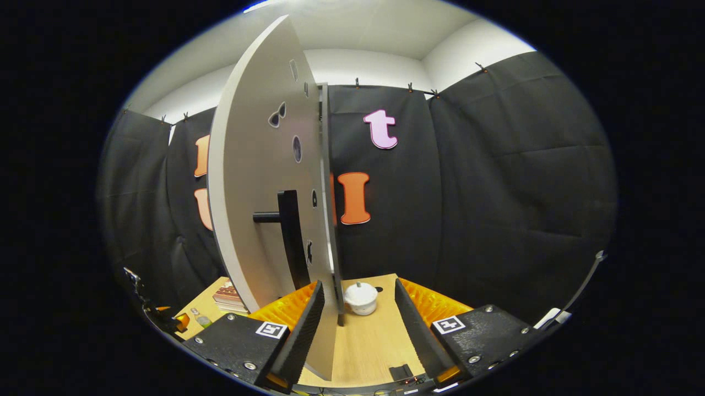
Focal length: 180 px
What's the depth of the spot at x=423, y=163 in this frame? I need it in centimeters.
108.7cm
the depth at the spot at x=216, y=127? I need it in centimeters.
10.1cm
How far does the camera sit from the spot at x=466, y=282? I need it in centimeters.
81.1cm
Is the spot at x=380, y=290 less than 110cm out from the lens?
yep
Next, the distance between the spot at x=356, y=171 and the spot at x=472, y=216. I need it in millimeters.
755mm
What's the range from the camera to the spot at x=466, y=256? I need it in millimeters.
861mm
